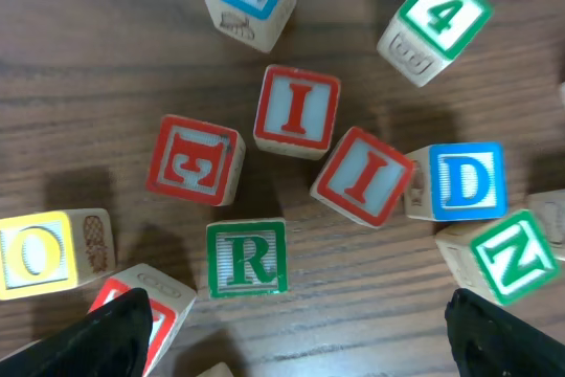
Turn the picture upside down. Is the cube at pixel (362, 179) now to the right or left of the yellow block at pixel (41, 228)? Left.
If the gripper's shell got scuffed by the yellow block at pixel (41, 228), which side, right or left in the camera's view, would the scuff least likely be on? Right.
